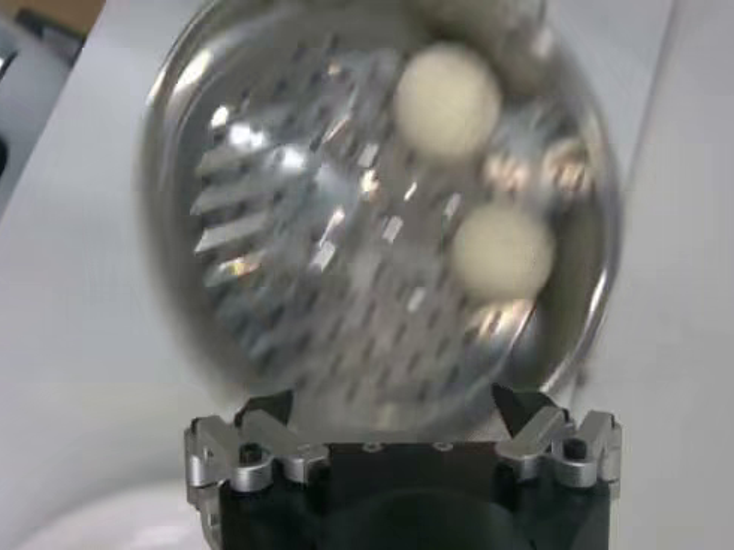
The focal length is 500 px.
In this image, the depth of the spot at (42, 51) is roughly 917 mm.
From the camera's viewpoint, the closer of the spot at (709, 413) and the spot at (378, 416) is the spot at (378, 416).
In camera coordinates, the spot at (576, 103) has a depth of 342 mm.
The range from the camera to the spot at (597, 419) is 169 mm.
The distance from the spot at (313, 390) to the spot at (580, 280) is 195 mm.
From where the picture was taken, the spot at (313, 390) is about 322 mm away.
